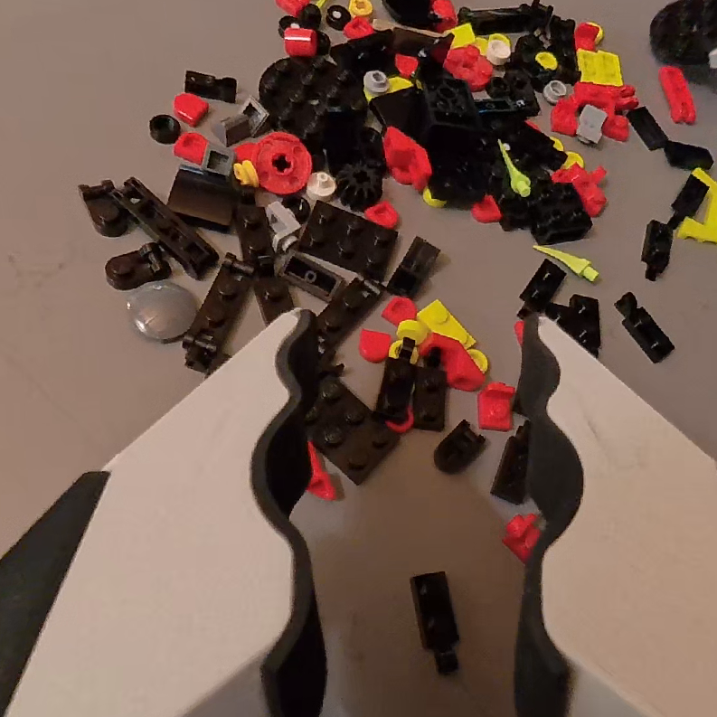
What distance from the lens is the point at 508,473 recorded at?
17.9 cm

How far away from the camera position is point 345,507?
172 millimetres

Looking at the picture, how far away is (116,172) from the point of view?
0.20 metres

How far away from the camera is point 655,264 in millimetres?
221

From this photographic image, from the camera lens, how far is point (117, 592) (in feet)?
0.26

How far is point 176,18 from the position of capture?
0.23 m

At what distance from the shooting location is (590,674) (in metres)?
0.07

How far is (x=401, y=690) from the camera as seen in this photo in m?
0.16
